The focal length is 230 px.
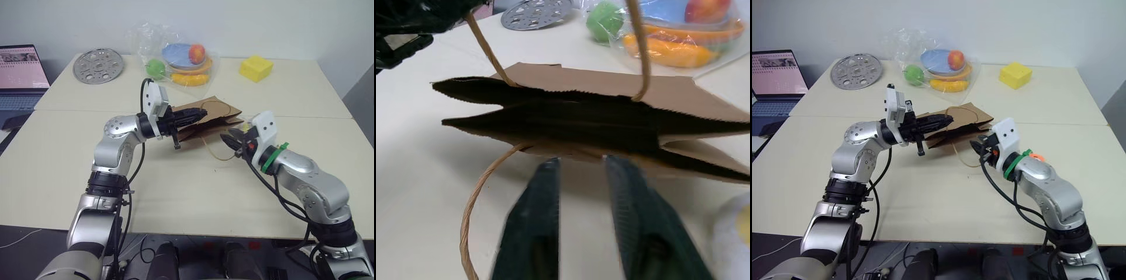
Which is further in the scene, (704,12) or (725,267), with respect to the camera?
(704,12)

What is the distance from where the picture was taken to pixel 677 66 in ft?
1.262

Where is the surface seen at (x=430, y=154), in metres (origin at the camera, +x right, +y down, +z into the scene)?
(-0.154, 0.017, 0.273)

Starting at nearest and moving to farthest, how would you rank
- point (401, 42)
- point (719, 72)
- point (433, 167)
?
1. point (401, 42)
2. point (433, 167)
3. point (719, 72)

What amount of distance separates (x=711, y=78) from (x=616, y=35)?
18.7 centimetres

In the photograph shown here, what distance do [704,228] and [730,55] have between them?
360mm

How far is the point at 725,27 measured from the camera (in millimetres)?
386

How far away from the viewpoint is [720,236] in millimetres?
155

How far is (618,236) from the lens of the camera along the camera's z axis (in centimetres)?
7.6

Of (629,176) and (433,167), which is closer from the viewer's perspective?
(629,176)

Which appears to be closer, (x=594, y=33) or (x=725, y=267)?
(x=725, y=267)

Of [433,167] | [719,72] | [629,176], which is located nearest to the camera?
[629,176]

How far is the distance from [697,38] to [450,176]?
0.414m

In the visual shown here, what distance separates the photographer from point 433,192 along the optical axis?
0.765ft

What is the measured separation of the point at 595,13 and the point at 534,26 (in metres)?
0.188

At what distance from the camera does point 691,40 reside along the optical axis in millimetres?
369

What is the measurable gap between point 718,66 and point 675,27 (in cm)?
9.8

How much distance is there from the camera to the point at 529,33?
1.824 ft

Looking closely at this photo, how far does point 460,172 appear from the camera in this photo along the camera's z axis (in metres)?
0.245

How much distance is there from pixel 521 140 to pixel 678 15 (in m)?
0.402

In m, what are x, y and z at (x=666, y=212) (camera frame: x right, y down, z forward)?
(0.030, 0.021, 0.065)

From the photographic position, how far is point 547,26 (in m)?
0.584

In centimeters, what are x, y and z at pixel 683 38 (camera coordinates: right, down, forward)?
(20.1, -16.6, 37.1)
